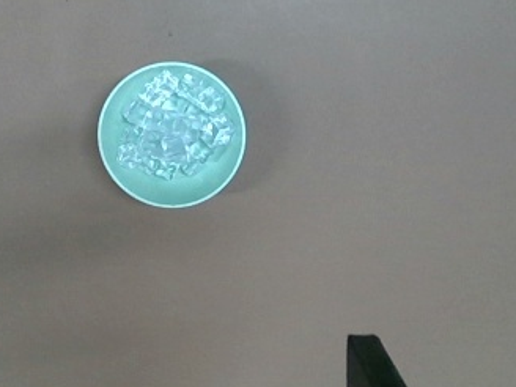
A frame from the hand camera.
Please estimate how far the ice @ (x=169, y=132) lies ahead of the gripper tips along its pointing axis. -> 42.1 centimetres
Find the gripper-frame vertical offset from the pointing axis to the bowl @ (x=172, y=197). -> down: 5.4 centimetres
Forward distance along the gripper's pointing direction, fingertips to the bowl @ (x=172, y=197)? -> 40.9 centimetres
